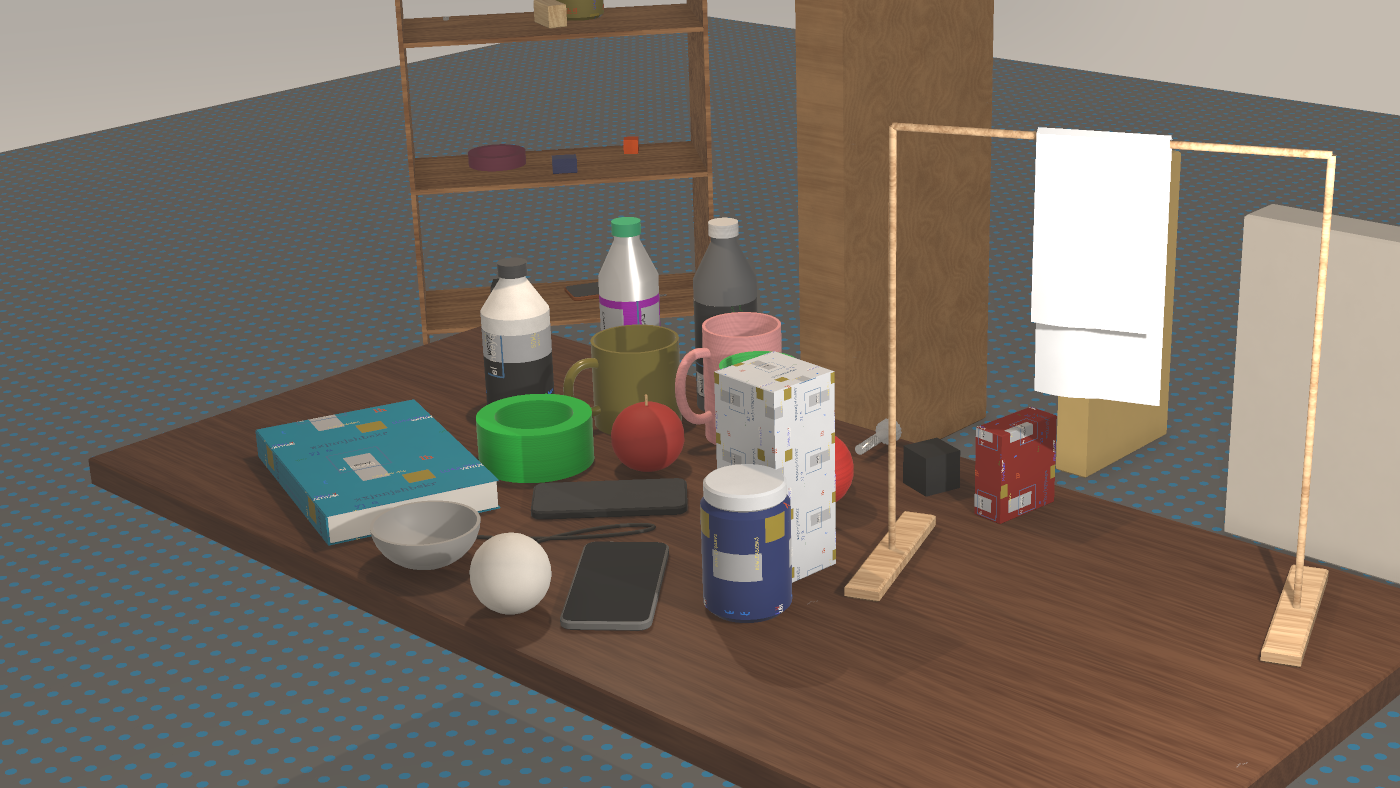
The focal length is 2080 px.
depth from camera for the book at pixel (371, 467)
[feet]
6.4 ft
How big is the depth gap between point (289, 451) and point (499, 628) in feet?
1.0 ft
is the mug at pixel (629, 370) nearer to camera compared to point (11, 730)
yes
how far away is point (713, 431) from the camera in this shot
[feet]
6.7 ft
Say the depth of point (1372, 389). [feet]
10.5 ft
how far away is point (349, 290) from the camera in this shot
[feet]
15.9 ft
